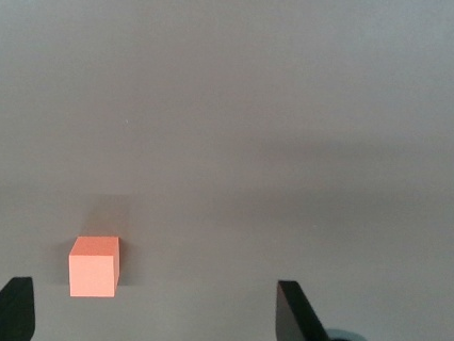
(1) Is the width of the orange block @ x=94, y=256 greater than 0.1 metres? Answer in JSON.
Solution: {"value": false}
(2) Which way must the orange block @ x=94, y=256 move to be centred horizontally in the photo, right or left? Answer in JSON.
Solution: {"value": "right"}
